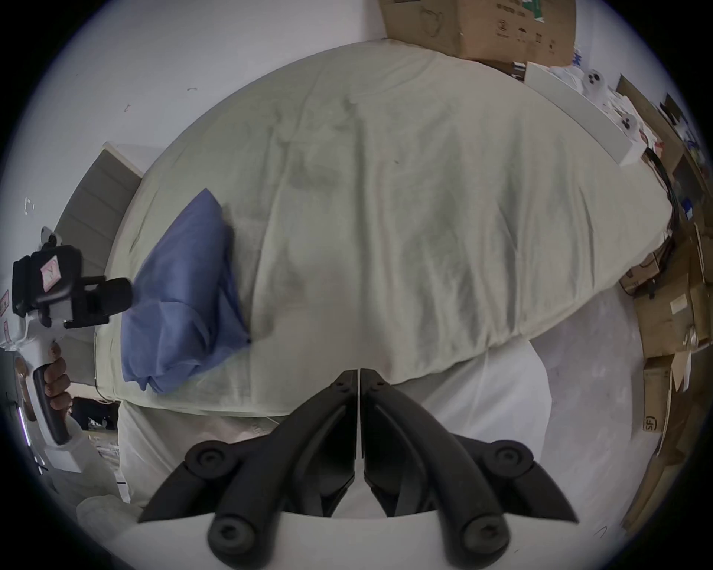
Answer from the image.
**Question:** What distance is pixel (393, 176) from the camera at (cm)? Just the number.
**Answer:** 17.9

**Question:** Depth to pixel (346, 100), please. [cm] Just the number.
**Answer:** 25.3

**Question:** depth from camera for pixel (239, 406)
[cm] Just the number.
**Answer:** 14.9

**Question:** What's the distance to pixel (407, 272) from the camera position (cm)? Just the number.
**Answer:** 14.9

